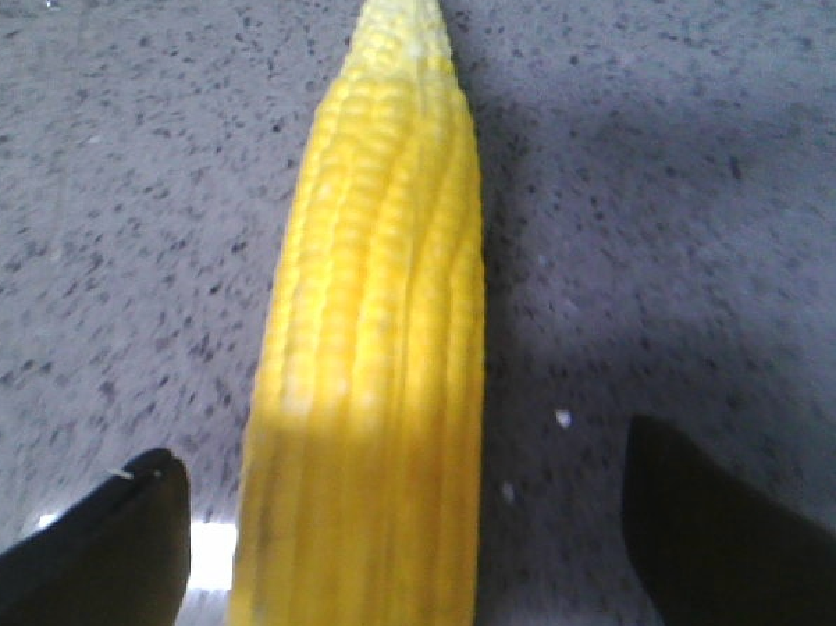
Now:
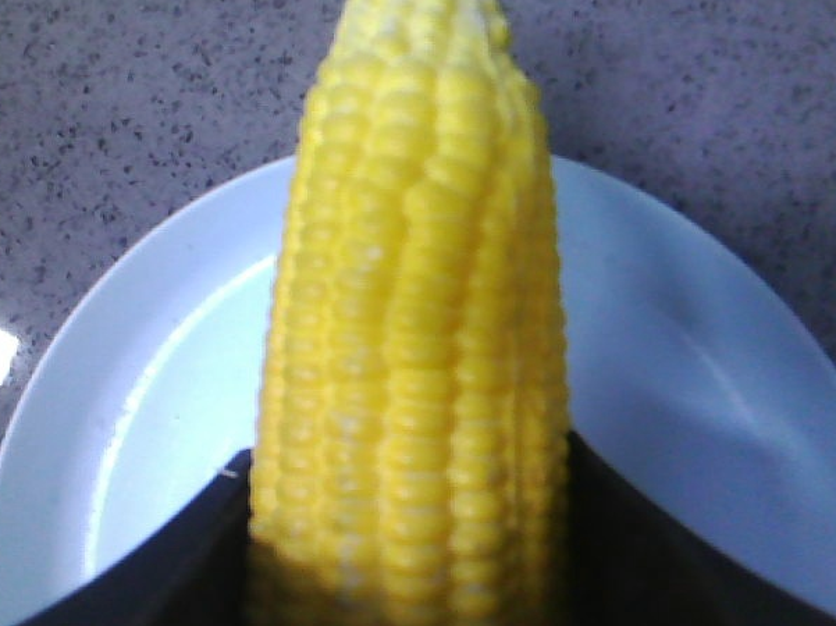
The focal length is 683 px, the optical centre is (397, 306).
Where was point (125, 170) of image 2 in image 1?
out of view
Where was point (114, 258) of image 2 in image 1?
out of view
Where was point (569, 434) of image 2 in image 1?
on the gripper
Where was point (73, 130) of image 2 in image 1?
out of view
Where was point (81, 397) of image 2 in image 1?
out of view
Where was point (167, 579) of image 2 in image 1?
on the gripper
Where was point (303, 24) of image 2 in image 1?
out of view
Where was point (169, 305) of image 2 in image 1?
out of view
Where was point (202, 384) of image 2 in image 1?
out of view
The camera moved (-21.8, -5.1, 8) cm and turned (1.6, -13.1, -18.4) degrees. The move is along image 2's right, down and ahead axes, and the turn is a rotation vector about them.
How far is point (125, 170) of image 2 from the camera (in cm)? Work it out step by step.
Match in image 1: out of view, so can't triangulate
Estimated depth ≈ 19.2 cm
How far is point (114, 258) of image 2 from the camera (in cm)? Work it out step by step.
Match in image 1: out of view, so can't triangulate
Estimated depth ≈ 18.8 cm
